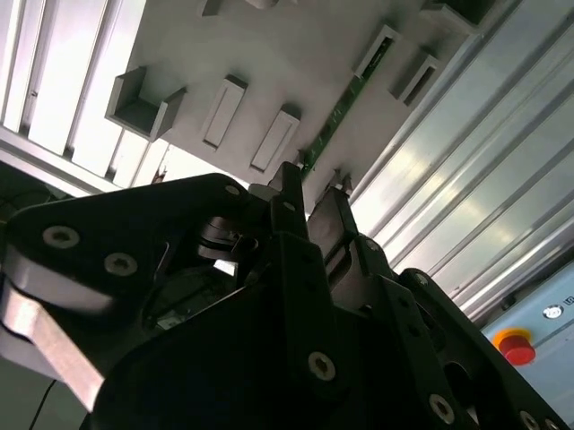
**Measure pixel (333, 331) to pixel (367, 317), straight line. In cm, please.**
About 2.2 cm

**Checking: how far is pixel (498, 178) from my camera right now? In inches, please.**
About 12.0 in

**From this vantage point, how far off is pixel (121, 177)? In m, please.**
About 0.327 m

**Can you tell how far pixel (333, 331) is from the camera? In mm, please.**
About 74 mm

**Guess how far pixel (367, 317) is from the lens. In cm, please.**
About 9.2 cm

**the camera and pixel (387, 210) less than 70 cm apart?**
Yes

